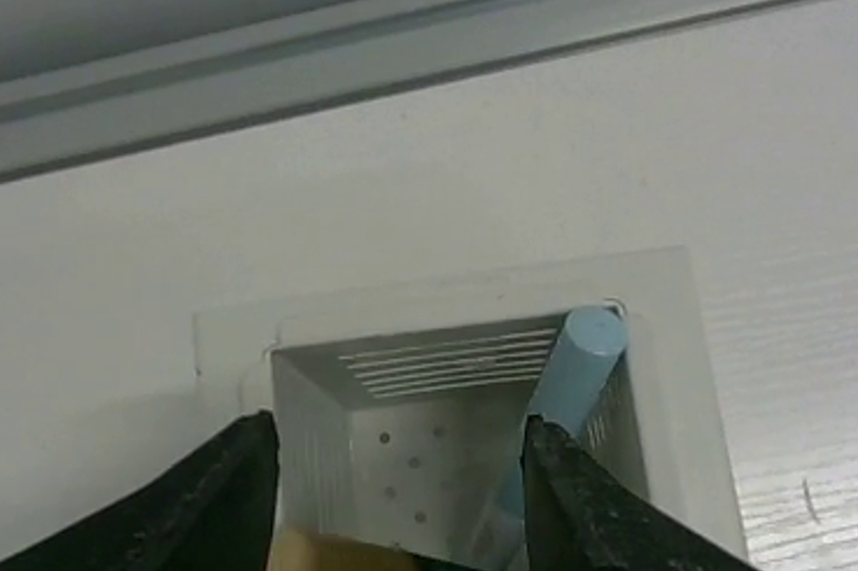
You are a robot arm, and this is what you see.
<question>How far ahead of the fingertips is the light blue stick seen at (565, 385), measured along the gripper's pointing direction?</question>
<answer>30 mm.</answer>
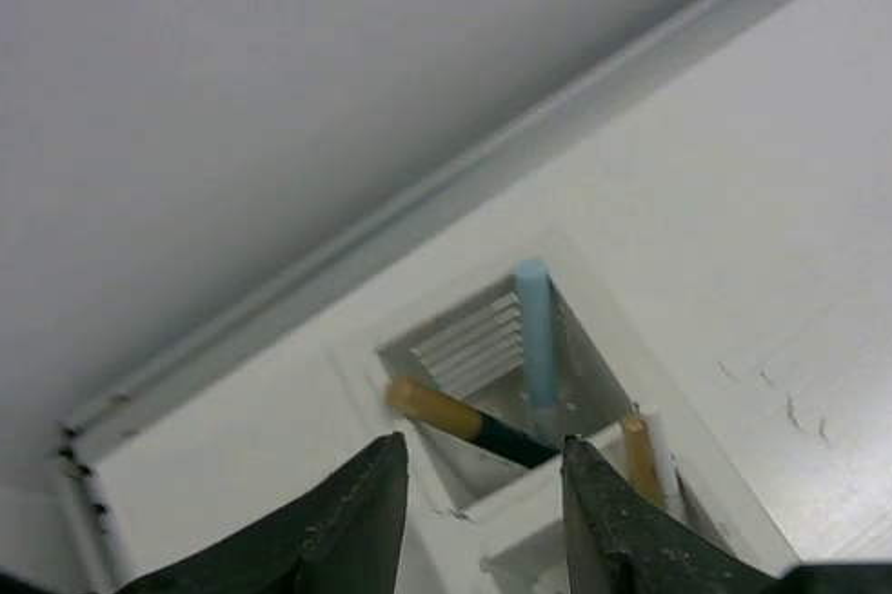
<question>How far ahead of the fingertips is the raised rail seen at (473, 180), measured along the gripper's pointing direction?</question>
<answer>313 mm.</answer>
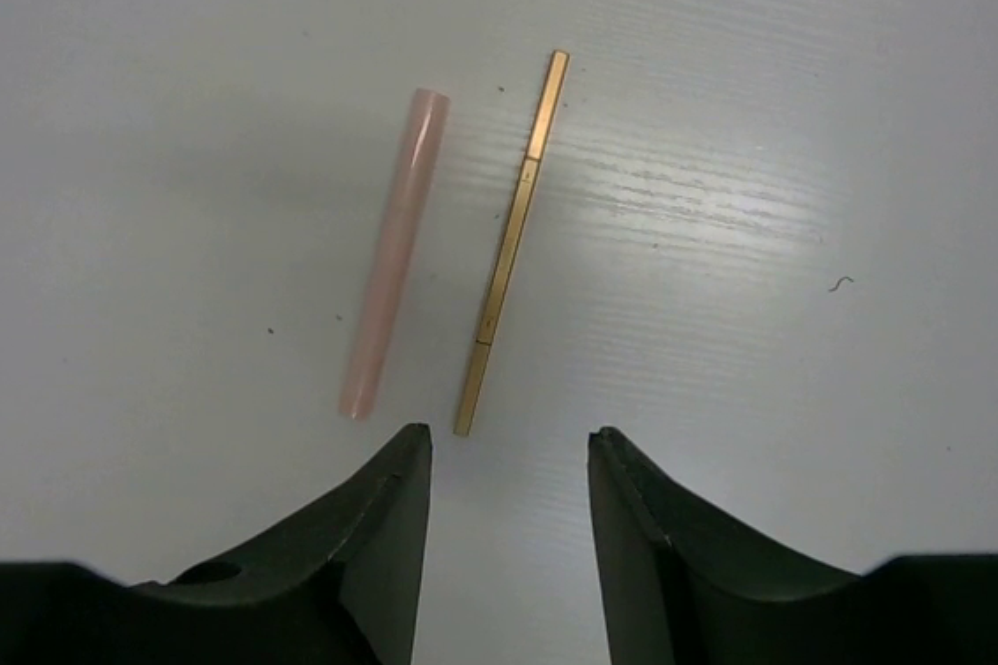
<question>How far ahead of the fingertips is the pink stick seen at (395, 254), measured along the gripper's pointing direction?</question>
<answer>123 mm.</answer>
